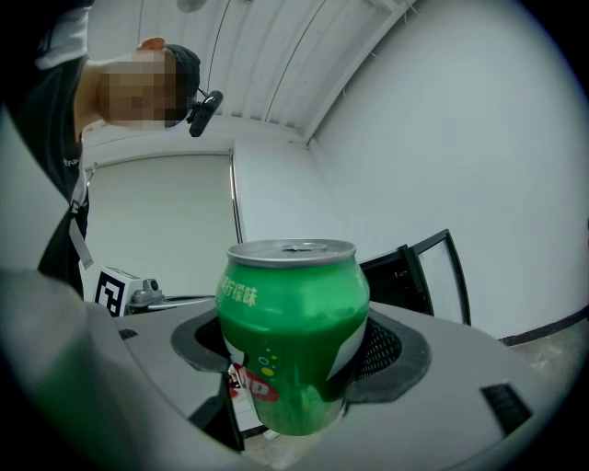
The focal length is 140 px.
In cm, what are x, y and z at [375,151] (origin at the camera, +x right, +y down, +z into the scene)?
(75.5, -76.0, 107.5)

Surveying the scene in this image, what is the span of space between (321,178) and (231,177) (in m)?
1.052

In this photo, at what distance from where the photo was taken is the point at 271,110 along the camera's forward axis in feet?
4.513

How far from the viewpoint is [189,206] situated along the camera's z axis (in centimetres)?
108.5

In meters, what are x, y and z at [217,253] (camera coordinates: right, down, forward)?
(-0.642, 0.171, 1.068)

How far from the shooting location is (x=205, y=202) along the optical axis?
1164mm

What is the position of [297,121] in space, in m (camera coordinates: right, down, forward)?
(0.042, -1.529, 1.612)

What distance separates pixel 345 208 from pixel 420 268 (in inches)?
44.77

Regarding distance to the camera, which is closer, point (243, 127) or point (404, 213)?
point (404, 213)

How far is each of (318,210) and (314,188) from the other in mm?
292

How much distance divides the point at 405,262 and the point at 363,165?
3.631 ft

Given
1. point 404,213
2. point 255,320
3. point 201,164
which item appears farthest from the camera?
point 201,164

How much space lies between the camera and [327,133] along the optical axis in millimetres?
1510

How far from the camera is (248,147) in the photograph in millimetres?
1355

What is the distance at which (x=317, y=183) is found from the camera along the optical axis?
156.6 cm

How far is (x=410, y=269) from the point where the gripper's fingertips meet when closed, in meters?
0.561

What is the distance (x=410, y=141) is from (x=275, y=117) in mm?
1550

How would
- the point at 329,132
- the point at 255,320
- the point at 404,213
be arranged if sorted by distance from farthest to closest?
1. the point at 329,132
2. the point at 404,213
3. the point at 255,320

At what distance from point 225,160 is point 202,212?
714 millimetres

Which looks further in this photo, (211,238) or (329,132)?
(329,132)

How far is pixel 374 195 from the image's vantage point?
1.175 meters

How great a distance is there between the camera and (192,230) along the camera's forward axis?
1039 mm

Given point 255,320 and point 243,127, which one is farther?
point 243,127

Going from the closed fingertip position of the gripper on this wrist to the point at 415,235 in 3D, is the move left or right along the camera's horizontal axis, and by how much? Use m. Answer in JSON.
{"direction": "right", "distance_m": 0.967}

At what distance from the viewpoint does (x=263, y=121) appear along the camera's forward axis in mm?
1481

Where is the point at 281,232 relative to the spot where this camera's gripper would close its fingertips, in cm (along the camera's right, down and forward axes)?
(-10.4, -5.9, 102.7)

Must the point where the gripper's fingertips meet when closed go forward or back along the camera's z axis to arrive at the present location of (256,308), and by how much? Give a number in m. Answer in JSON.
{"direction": "back", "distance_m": 0.051}
